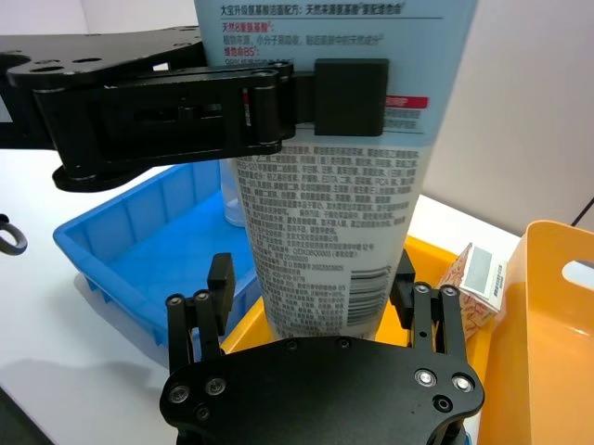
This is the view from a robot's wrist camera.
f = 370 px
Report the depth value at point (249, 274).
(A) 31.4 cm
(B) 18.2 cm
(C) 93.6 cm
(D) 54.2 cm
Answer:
A
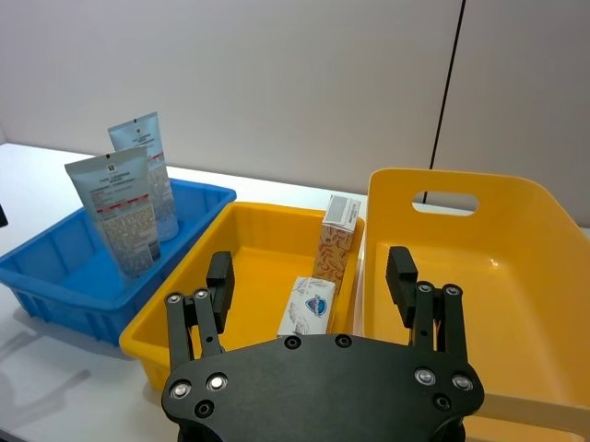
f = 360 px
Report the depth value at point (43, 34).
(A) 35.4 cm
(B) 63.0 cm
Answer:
B
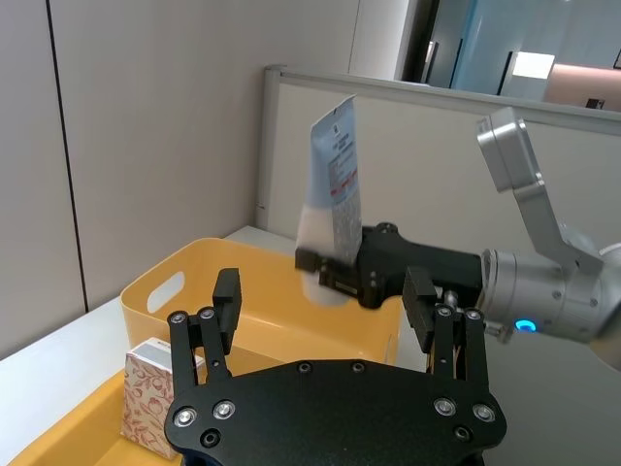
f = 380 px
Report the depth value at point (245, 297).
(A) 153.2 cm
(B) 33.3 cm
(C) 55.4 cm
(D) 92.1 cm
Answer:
C
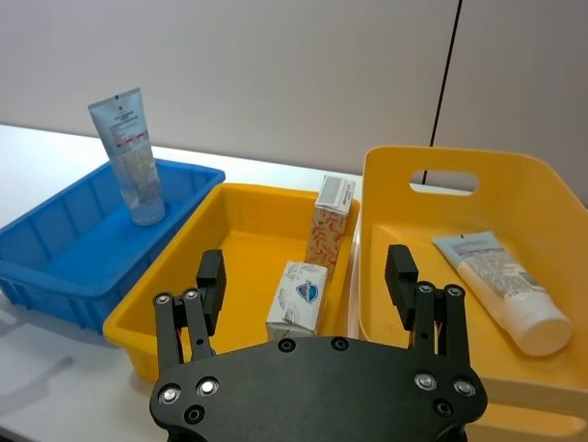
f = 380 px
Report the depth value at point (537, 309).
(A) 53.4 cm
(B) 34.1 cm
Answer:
B
